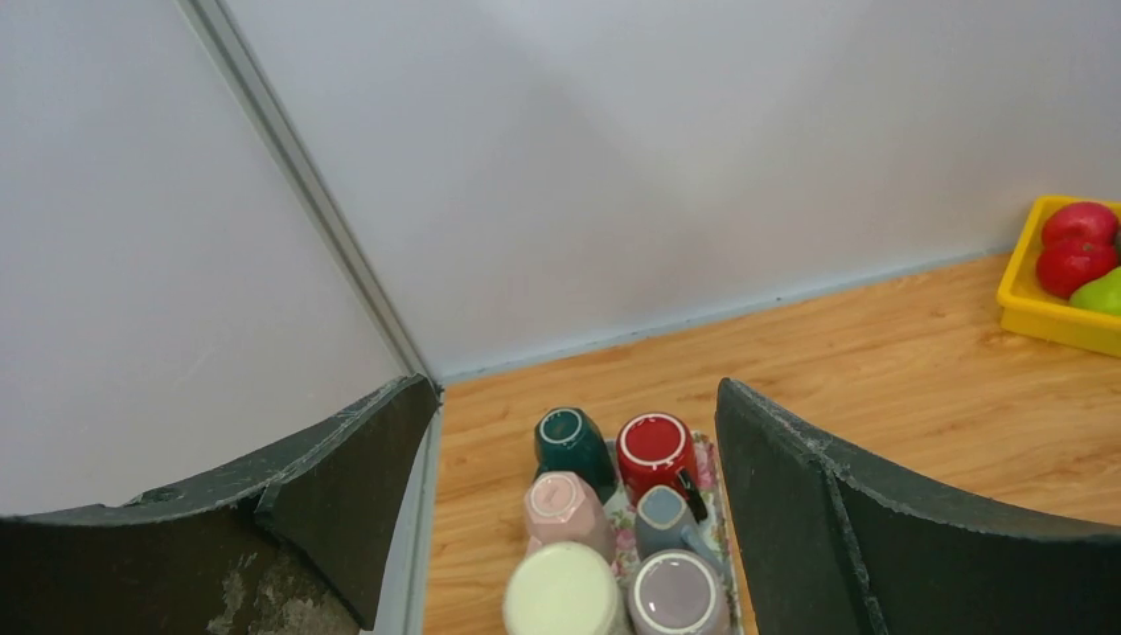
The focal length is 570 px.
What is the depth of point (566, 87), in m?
0.66
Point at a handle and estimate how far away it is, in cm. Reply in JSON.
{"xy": [694, 502], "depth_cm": 59.9}
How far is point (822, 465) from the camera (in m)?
0.09
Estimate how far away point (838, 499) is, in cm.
8.2
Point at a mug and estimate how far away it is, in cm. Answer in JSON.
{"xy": [570, 446], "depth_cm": 60.8}
